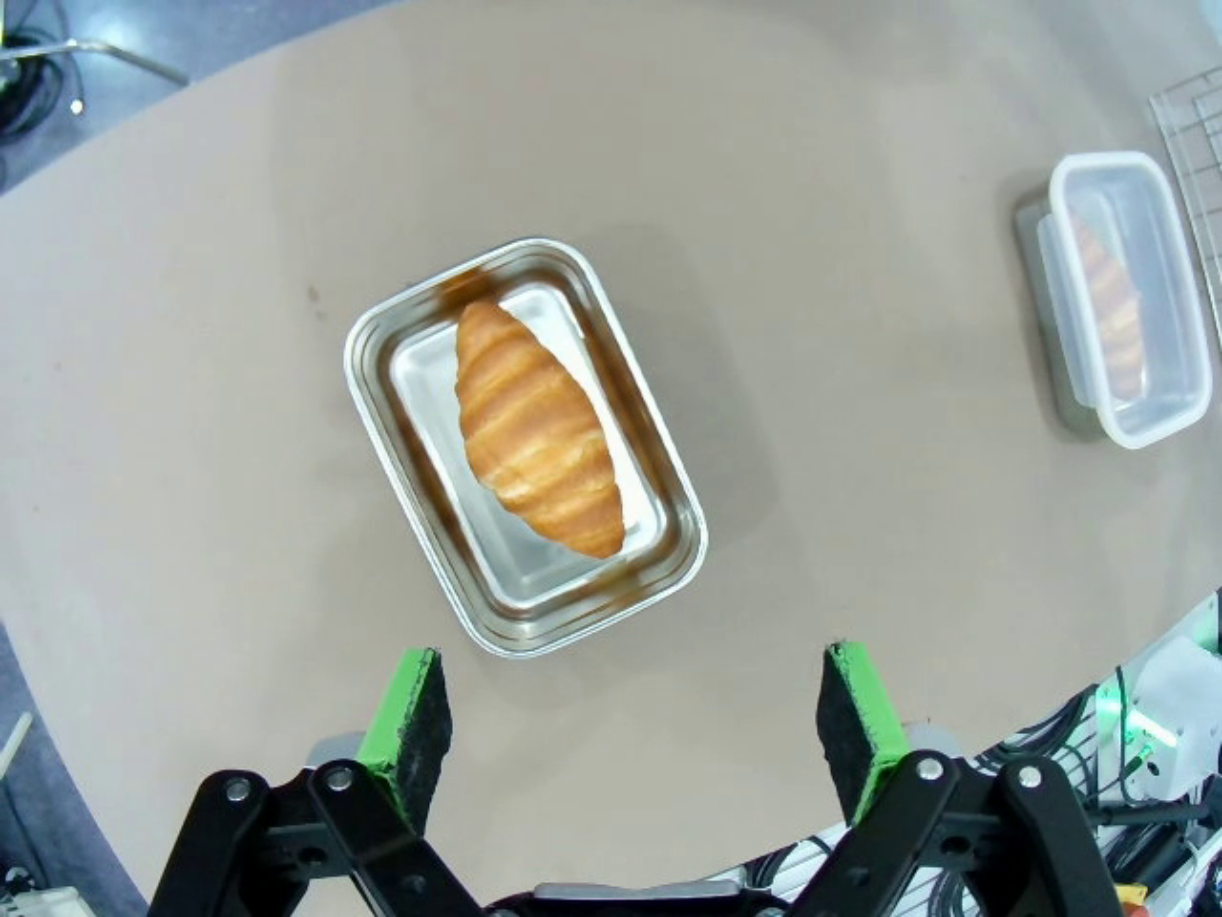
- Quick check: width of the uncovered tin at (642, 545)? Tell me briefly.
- Around 14.1 centimetres, I'd say.
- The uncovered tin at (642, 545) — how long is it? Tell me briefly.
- I'd put the uncovered tin at (642, 545) at 20.3 centimetres.
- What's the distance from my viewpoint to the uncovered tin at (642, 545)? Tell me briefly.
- Approximately 38.3 centimetres.
